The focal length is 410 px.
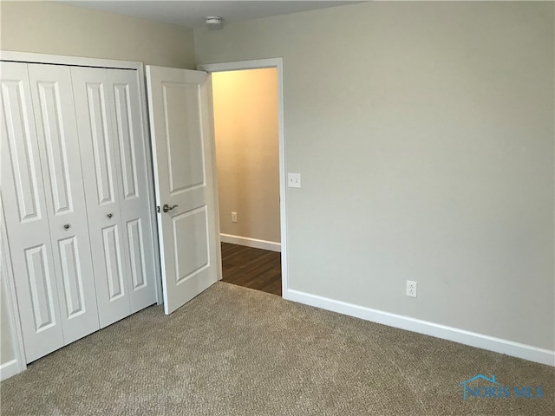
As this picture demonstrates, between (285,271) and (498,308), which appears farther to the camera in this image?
(285,271)

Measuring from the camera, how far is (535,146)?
7.71 feet

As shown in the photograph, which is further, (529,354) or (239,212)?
(239,212)

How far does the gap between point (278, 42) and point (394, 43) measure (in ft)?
2.87

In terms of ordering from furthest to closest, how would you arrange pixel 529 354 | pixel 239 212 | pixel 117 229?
1. pixel 239 212
2. pixel 117 229
3. pixel 529 354

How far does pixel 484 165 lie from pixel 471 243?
1.67 feet

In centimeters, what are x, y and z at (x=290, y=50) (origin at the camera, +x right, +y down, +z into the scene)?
(9, -116, 305)

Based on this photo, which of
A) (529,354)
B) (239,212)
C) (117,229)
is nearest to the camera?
(529,354)

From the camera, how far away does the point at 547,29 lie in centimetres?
221

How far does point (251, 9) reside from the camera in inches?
111

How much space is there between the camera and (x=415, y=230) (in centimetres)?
282

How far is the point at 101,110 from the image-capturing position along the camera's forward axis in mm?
2852

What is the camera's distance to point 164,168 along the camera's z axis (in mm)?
3078

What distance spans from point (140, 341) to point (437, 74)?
264 cm

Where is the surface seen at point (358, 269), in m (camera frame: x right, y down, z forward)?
(0.61, 0.47, 3.13)

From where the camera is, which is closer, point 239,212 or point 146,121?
point 146,121

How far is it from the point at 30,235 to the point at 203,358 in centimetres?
132

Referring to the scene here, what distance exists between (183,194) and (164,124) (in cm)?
58

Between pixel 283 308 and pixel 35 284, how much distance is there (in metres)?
1.78

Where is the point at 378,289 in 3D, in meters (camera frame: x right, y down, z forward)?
(0.75, 0.60, 3.08)

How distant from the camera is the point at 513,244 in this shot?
8.25ft

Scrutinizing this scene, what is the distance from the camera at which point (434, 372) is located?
8.23 ft

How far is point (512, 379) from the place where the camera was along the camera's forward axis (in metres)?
2.43
